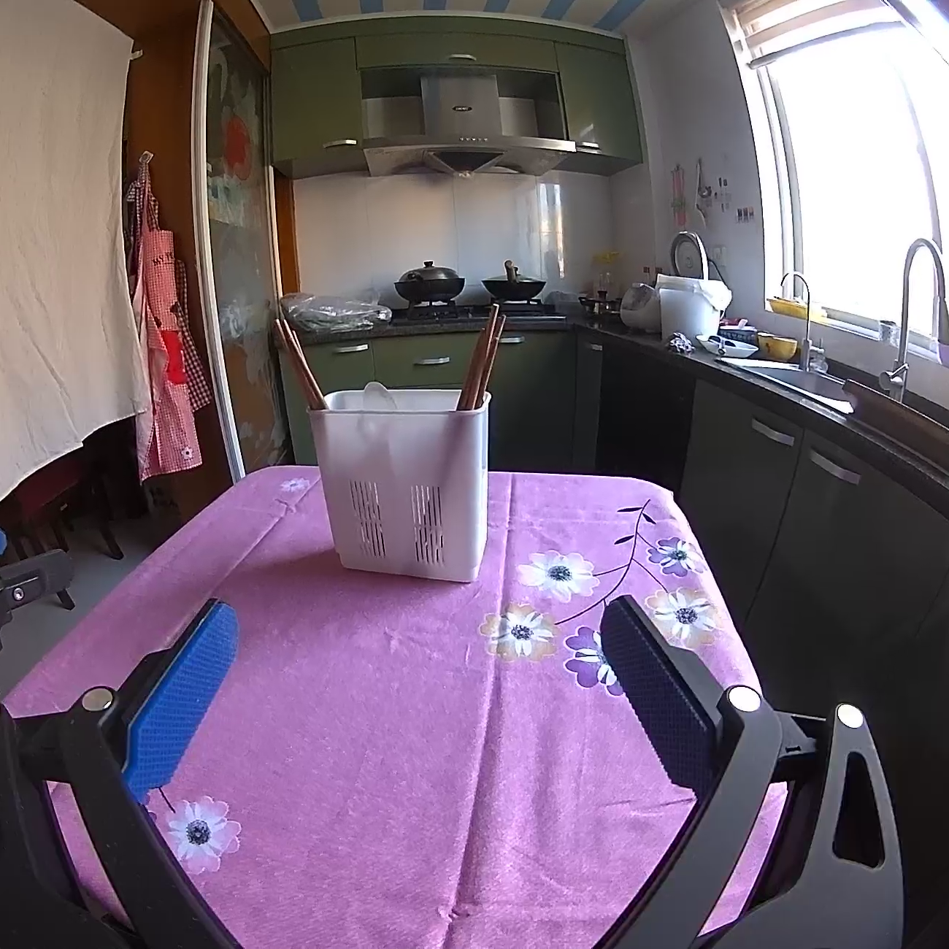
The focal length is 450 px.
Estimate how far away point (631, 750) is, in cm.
21.8
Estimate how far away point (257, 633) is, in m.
0.343
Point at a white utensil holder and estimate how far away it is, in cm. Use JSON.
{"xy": [403, 476], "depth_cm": 35.7}
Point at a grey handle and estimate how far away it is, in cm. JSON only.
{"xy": [764, 430], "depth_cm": 70.2}
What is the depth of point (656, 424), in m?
1.211
